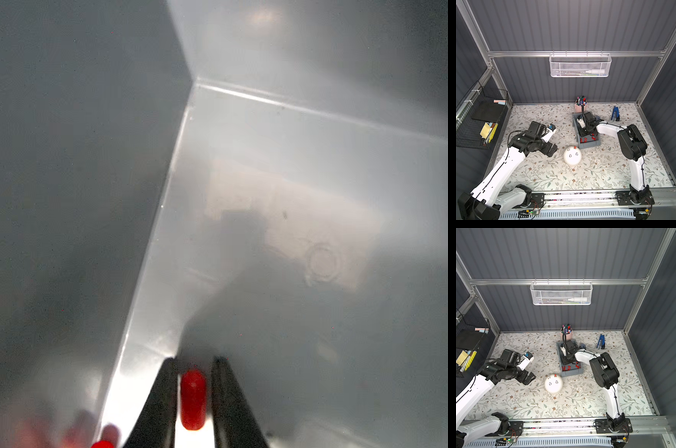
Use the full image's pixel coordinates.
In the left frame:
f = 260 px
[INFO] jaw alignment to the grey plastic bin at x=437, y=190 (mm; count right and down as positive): (78, -60)
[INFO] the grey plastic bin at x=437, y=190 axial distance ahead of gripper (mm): 19
